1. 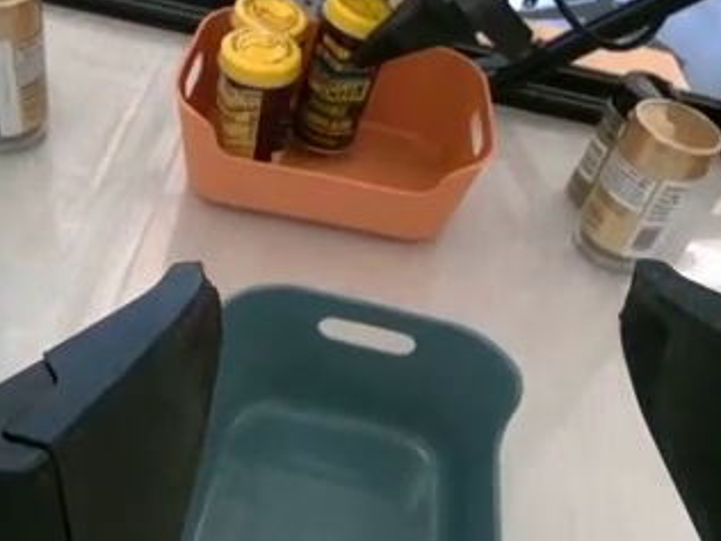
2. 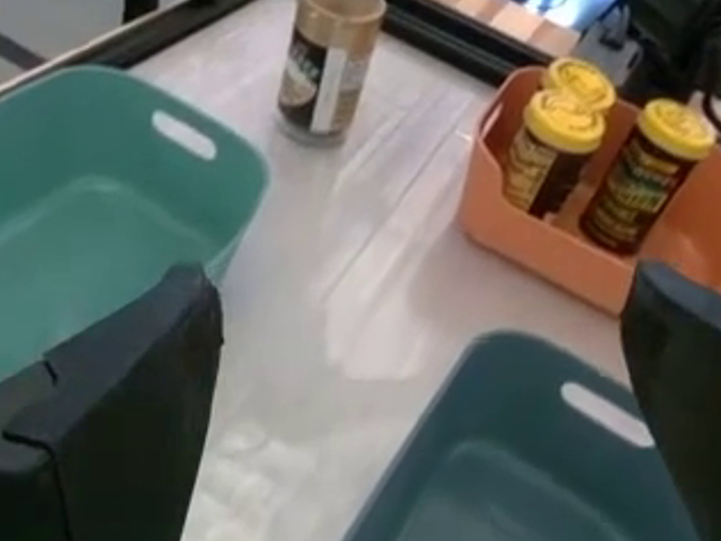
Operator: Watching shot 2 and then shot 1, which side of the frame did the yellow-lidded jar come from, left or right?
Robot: Right
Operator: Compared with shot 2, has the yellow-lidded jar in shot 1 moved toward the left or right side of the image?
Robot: Left
